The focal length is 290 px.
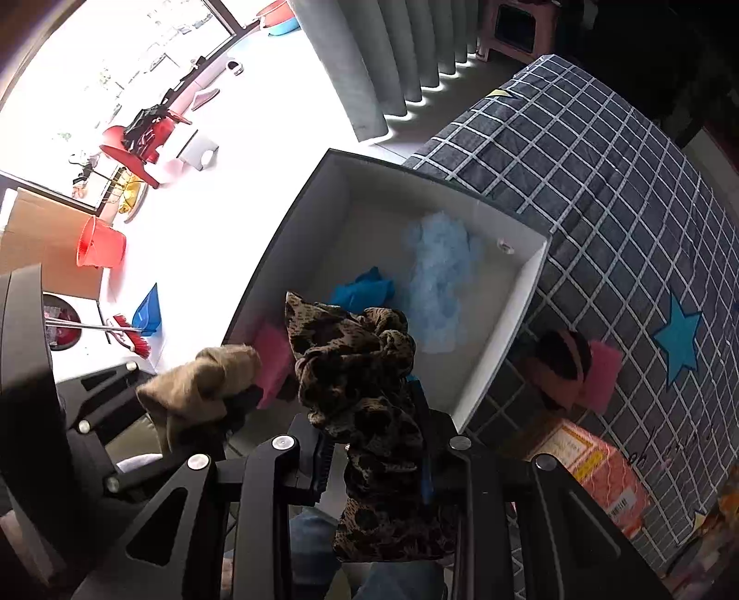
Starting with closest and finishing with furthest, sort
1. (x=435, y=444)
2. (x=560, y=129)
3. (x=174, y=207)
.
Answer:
1. (x=435, y=444)
2. (x=560, y=129)
3. (x=174, y=207)

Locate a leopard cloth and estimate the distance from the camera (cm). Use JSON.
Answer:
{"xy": [365, 397], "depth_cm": 8.8}

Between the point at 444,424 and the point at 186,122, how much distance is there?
78.43 inches

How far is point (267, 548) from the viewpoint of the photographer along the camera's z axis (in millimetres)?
41

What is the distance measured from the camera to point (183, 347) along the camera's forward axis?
1044 mm

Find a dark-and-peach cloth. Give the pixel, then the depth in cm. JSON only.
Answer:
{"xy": [559, 365], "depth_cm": 21.6}

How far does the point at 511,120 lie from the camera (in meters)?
0.279

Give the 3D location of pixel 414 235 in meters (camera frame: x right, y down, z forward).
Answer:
(0.039, -0.075, 0.255)

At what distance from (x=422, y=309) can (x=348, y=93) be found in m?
0.806

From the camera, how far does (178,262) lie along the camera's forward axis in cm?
109.8

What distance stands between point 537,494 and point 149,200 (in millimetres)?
2020

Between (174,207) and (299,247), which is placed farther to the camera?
(174,207)

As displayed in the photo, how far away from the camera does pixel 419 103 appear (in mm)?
907

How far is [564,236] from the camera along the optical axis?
0.259m

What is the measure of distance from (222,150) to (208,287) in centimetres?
73.6

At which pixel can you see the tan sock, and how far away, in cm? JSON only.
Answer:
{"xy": [203, 388], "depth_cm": 11.9}

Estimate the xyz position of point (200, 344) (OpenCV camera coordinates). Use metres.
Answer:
(-0.711, 0.118, 1.019)

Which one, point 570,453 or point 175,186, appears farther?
point 175,186

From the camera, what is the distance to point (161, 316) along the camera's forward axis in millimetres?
1098

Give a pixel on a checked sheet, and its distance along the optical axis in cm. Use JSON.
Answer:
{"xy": [601, 208], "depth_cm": 24.8}

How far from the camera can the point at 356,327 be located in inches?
3.89
